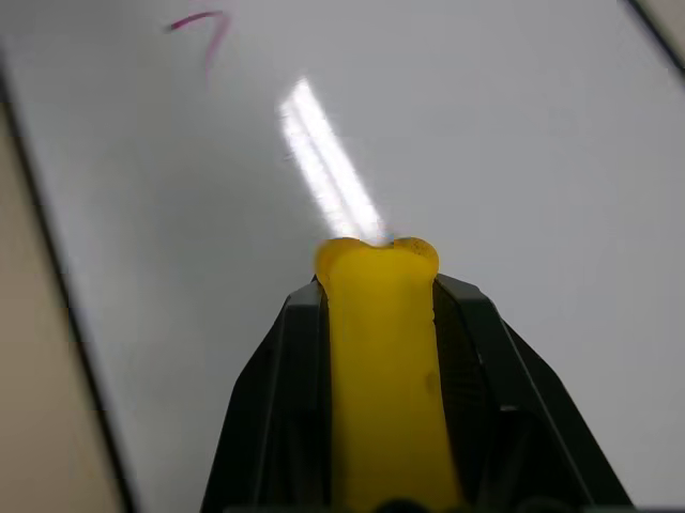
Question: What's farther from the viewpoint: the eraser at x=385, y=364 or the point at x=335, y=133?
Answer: The more distant is the point at x=335, y=133.

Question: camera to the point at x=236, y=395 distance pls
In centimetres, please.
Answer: 6.5 centimetres, roughly.

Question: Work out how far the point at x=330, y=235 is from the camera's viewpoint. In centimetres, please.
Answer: 12.6 centimetres.

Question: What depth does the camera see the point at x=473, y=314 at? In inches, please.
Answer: 3.0 inches from the camera.

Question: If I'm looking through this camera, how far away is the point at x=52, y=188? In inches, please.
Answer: 4.9 inches or so.

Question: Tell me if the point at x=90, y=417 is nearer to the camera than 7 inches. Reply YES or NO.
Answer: YES

